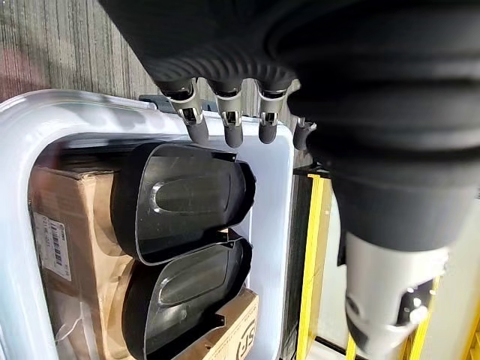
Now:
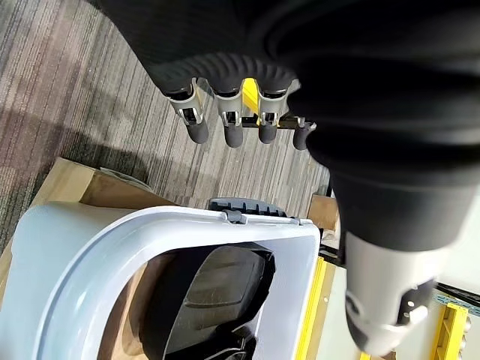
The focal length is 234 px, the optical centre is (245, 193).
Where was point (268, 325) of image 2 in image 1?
[259, 229]
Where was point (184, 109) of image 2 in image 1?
on the gripper
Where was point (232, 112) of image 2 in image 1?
on the gripper
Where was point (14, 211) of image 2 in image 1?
out of view
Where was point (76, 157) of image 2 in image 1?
hidden
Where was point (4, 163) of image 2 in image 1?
out of view
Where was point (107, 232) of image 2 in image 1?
[3, 113]
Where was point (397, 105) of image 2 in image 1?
on the gripper
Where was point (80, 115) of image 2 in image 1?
[16, 59]
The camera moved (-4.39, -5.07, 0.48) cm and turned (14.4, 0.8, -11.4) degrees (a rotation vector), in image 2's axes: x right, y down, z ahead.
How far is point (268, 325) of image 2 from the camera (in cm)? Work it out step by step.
Match in image 1: (259, 229)
Lens distortion: small
Without the rotation = (259, 229) rotated by (-14.4, -0.8, 11.4) degrees = (243, 295)
Parallax in y = 295 - 325 = -30 px
Pixels from centre = 295 - 193 = 102 px
Depth = (focal length × move down - pixels from centre × move ahead) / parallax = (234 × (-5.07) - 102 × 0.48) / (-30) = (-1186.38 - 48.96) / (-30) = -1235.34 / (-30) = 41.2 cm
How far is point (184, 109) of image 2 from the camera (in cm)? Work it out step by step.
Match in image 1: it moves with the camera, so can't triangulate
Estimated depth ≈ 14.2 cm
